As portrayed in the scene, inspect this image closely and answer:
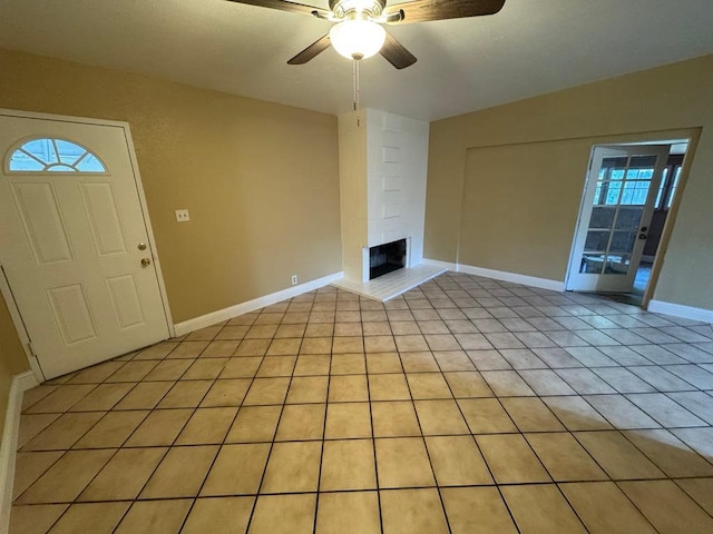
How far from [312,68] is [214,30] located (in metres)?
0.82

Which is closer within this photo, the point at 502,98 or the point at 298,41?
the point at 298,41

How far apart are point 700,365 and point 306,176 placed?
4238mm

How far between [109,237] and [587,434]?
3.78 m

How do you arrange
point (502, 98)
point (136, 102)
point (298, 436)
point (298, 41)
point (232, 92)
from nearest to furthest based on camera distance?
point (298, 436), point (298, 41), point (136, 102), point (232, 92), point (502, 98)

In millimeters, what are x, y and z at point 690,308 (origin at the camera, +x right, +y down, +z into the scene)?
(3555, 445, 2895)

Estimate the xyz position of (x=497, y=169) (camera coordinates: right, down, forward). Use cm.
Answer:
(207, -143, 400)

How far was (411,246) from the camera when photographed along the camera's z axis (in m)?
4.80

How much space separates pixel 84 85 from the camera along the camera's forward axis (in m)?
2.08

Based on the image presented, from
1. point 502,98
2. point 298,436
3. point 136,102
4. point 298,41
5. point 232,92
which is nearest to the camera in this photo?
point 298,436

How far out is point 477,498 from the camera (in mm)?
1306

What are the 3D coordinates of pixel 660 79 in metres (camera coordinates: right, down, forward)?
(2.98, -1.85, 2.67)

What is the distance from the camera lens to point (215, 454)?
154 cm

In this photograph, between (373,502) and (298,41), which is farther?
(298,41)

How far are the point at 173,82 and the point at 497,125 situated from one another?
3.88m

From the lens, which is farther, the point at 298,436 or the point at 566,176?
the point at 566,176

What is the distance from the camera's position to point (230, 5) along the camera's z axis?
5.14 feet

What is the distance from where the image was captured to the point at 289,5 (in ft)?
4.12

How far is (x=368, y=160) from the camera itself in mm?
3650

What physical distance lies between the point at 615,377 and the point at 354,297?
8.60 feet

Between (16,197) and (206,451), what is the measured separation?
223cm

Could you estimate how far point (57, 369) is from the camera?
2205 mm

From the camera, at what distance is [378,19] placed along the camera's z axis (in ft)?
4.29
